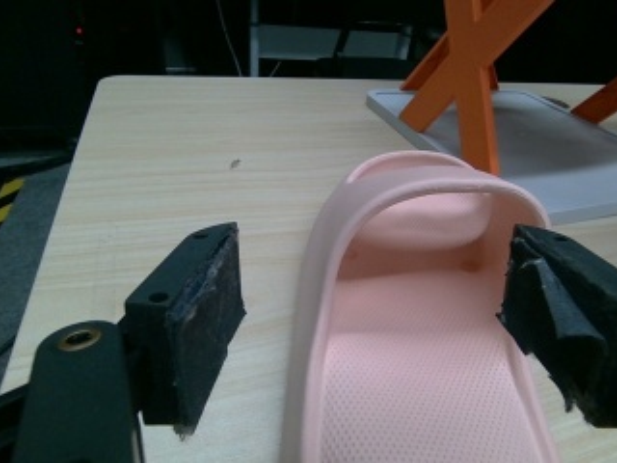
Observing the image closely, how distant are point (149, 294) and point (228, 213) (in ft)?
0.666

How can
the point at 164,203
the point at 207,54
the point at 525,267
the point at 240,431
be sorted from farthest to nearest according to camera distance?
the point at 207,54 > the point at 164,203 > the point at 240,431 > the point at 525,267

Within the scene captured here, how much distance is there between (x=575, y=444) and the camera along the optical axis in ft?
0.519

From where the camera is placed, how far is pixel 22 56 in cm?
146.2

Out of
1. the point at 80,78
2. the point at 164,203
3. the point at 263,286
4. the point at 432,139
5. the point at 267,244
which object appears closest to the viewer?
the point at 263,286

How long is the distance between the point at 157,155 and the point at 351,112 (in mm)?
207

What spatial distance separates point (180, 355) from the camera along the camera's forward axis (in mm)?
70

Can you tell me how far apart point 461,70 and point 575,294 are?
0.277 meters

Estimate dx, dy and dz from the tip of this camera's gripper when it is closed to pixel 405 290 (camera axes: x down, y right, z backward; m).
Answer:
(0.023, 0.032, -0.098)

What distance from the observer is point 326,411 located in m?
0.159

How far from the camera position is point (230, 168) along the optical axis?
31.8 cm

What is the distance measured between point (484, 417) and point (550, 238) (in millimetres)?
101

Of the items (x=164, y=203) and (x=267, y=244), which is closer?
(x=267, y=244)

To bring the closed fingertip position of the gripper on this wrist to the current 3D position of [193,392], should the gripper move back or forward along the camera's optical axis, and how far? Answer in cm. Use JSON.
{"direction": "back", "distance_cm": 3.8}

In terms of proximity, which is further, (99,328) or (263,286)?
(263,286)

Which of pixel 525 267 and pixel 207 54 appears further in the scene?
pixel 207 54

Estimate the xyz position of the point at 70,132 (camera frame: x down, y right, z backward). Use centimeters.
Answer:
(-37.8, -90.1, -165.3)

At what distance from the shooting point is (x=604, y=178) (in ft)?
1.103

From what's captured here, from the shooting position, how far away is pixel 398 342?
18.7 cm

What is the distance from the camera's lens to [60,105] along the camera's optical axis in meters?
1.587

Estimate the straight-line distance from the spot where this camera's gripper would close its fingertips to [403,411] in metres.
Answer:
0.081

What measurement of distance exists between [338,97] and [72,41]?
147.8cm

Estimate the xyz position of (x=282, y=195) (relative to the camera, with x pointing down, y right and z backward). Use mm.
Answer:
(-25, -17, -294)

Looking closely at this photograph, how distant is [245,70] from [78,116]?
804 mm

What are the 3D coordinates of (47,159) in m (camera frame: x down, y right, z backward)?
(-0.263, -0.944, -1.583)

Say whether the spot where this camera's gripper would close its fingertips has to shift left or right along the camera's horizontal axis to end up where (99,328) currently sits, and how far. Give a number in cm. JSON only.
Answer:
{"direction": "left", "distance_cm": 5.1}

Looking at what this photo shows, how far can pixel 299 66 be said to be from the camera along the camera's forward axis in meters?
2.058
